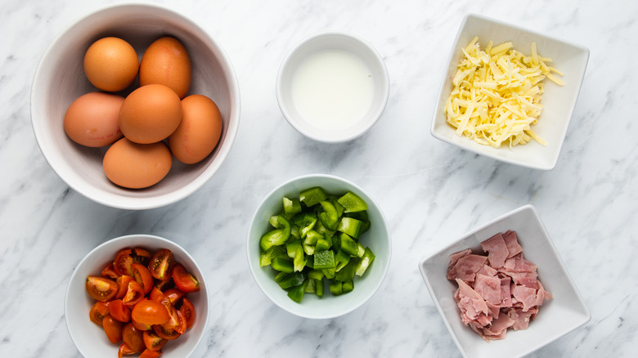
Would the large white bowl at (x=74, y=84) be more than 40 inches from the camera in this shot?
(A) Yes
(B) No
B
Are the camera and the grated yellow cheese at (x=498, y=94) separated by more than 12 inches?
(A) Yes
(B) No
A
Estimate the camera's range to pixel (x=258, y=162).
(A) 37.5 inches
(B) 25.5 inches
B
Q: distance between the grated yellow cheese at (x=498, y=94) and the pink sliced ham at (x=496, y=287)?
(A) 6.5 inches
(B) 3.2 inches
A
